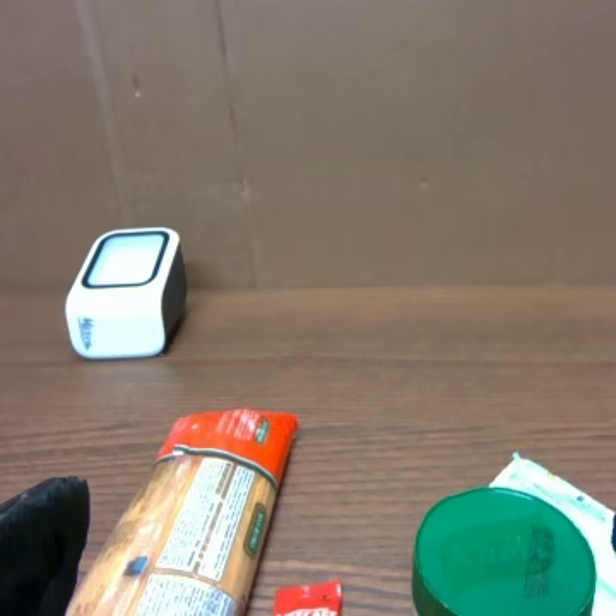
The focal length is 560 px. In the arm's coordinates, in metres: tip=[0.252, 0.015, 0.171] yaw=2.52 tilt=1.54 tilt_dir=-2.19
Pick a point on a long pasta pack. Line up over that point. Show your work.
Long pasta pack: pixel (175, 567)
Going straight down, the gripper lands: below the image
Error right in the image ≈ -0.093 m
Error up in the image ≈ 0.109 m
Image right, in the arm's axes = (cos(yaw), sin(yaw)) = (cos(2.52), sin(2.52)) = (-0.813, 0.582)
Image up, in the arm's axes = (-sin(yaw), cos(yaw)) = (-0.582, -0.813)
Move = error right · image right + error up · image up = -0.093 · (-0.813, 0.582) + 0.109 · (-0.582, -0.813) = (0.012, -0.143) m
Goal = tip + move = (0.252, 0.015) + (0.012, -0.143) = (0.264, -0.128) m
Distance to move = √(0.012² + (-0.143)²) = 0.144 m
Already lined up (within 0.02 m)? 0.144 ≥ 0.02, so no
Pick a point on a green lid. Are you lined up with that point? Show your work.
Green lid: pixel (502, 553)
Going straight down, the gripper lands: below the image
Error right in the image ≈ 0.048 m
Error up in the image ≈ 0.069 m
Image right, in the arm's axes = (cos(yaw), sin(yaw)) = (cos(2.52), sin(2.52)) = (-0.813, 0.582)
Image up, in the arm's axes = (-sin(yaw), cos(yaw)) = (-0.582, -0.813)
Move = error right · image right + error up · image up = 0.048 · (-0.813, 0.582) + 0.069 · (-0.582, -0.813) = (-0.079, -0.028) m
Goal = tip + move = (0.252, 0.015) + (-0.079, -0.028) = (0.173, -0.013) m
Distance to move = √((-0.079)² + (-0.028)²) = 0.084 m
Lined up (within 0.02 m)? 0.084 ≥ 0.02, so no
